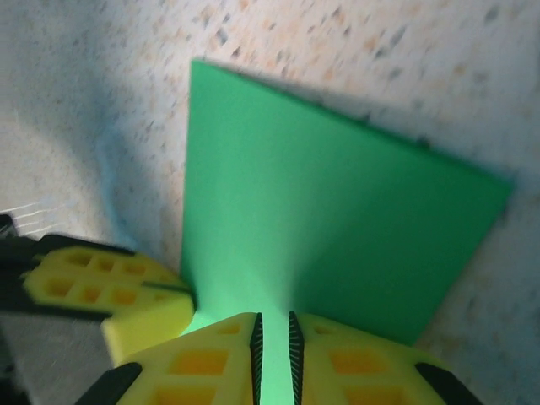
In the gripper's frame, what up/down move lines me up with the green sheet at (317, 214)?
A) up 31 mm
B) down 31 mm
A)
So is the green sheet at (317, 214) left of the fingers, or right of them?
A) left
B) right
B)
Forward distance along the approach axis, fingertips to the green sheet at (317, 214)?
10 mm
